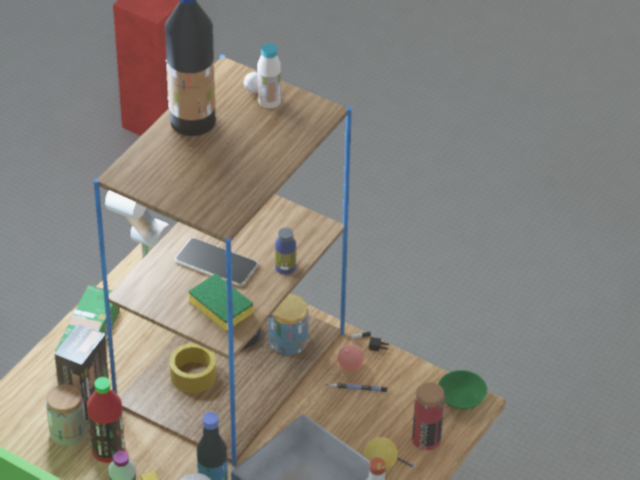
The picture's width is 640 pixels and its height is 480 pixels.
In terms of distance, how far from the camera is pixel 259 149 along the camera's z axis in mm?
3820

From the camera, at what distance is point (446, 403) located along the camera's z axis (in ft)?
13.744

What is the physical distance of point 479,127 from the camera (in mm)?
6117

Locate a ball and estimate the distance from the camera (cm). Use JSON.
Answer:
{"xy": [381, 450], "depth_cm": 404.9}

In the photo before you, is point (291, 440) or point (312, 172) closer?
point (291, 440)

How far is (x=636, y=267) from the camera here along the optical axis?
18.707 feet

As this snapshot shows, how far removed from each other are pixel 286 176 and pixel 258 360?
0.641 m

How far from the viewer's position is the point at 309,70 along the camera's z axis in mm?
6296

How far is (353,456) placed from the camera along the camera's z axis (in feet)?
13.262

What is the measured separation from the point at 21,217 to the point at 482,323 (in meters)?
1.365

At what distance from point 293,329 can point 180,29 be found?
822 mm

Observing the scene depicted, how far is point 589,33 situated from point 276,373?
256.4cm

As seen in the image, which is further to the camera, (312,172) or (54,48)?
(54,48)

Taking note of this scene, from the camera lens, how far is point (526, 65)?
632.8 centimetres

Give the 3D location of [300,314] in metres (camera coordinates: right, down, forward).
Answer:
(-0.041, 0.156, 4.228)

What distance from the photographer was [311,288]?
18.460ft

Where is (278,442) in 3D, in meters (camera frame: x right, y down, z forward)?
(-0.084, 0.409, 4.076)

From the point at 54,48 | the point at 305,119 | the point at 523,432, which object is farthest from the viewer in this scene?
the point at 54,48
